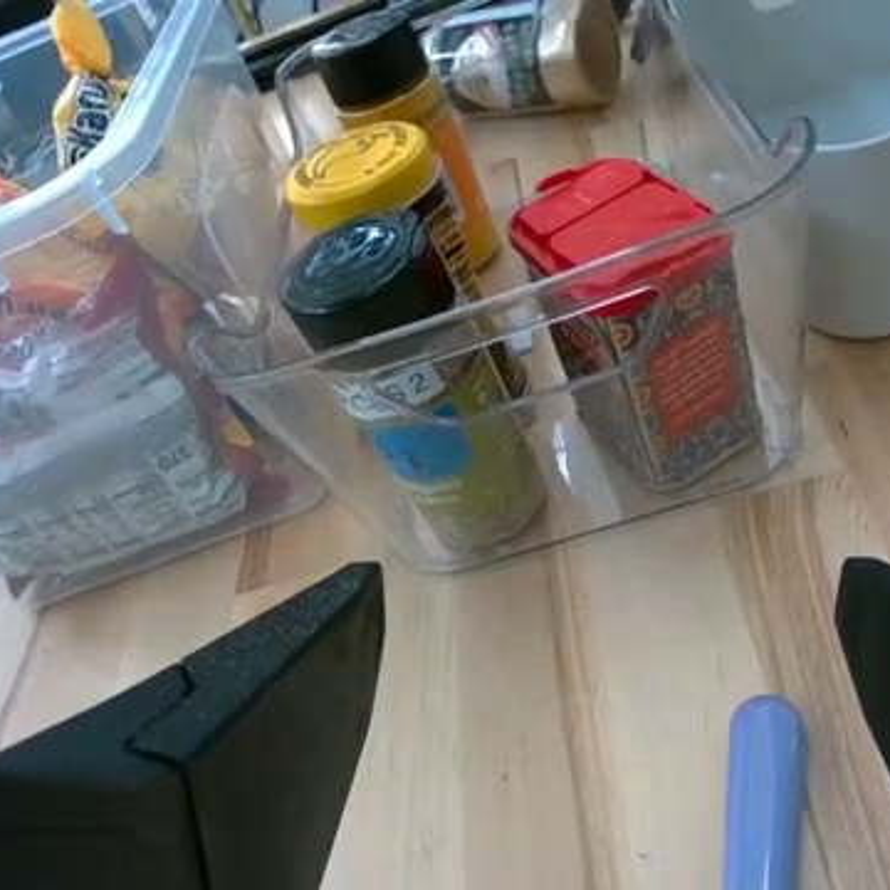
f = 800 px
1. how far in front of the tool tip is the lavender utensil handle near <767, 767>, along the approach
about 5.6 cm
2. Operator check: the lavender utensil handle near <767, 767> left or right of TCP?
right
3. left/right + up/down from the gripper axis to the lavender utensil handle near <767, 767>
4.4 cm to the right, then 7.9 cm down
